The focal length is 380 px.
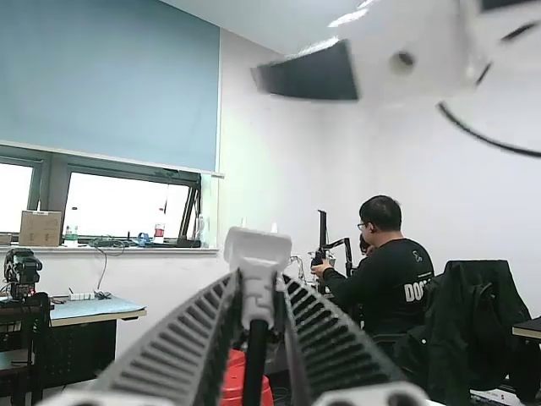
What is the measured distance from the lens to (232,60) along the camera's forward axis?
7.914ft

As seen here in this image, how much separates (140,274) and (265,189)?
96.4 cm

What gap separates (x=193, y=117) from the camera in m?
2.206

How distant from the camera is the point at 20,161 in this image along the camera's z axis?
70.06 inches

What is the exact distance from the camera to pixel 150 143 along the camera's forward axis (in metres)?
2.047

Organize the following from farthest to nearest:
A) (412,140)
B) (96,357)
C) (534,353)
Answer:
(412,140) → (96,357) → (534,353)

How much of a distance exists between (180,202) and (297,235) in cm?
91.0

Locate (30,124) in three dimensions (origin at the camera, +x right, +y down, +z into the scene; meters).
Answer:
(-1.071, -0.354, 1.709)

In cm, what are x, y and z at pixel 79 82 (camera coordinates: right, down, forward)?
(-91.5, -58.0, 182.8)

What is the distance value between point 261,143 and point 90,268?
1.287 meters

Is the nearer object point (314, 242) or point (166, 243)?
point (166, 243)

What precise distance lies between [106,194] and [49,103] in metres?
0.515

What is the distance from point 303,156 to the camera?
9.229ft

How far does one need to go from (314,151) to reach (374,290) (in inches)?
63.62

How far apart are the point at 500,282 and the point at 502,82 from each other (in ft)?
4.068

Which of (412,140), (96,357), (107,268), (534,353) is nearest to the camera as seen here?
(534,353)

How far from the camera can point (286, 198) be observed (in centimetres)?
270.4

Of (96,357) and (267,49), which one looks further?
(267,49)

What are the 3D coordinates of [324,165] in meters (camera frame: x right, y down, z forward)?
(0.412, -0.300, 2.947)

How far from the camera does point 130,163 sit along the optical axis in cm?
202.5

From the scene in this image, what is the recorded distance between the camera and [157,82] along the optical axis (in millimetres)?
2069

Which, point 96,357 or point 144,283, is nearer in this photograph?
point 96,357

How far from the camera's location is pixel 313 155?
2867 millimetres
